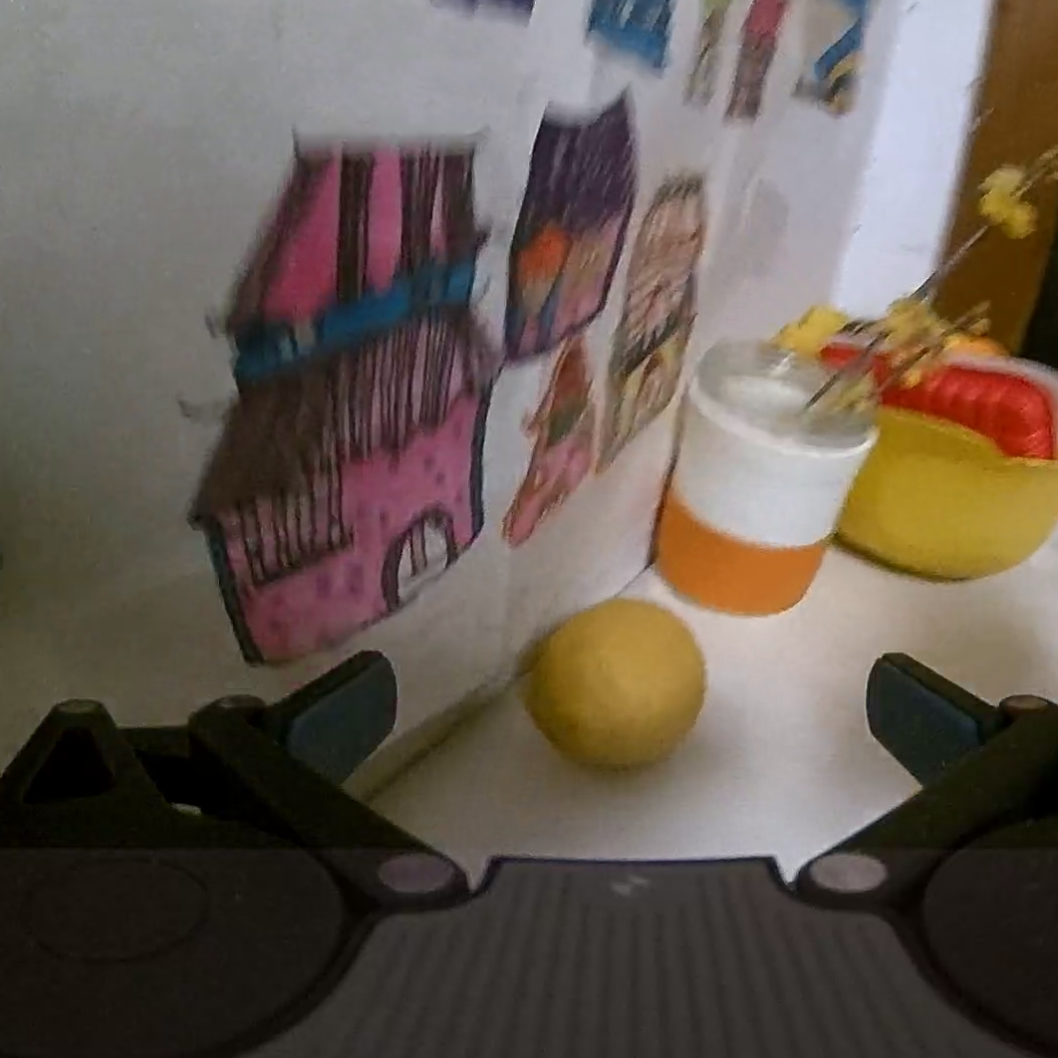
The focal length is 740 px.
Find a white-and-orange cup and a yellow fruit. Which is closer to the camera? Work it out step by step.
White-and-orange cup: at (765, 469), depth ≈ 29.5 cm
Yellow fruit: at (616, 685), depth ≈ 22.4 cm
Compare the depths: 22.4 < 29.5
Closer: yellow fruit
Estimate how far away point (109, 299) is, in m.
0.090
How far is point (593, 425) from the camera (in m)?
0.236
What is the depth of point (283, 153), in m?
0.104
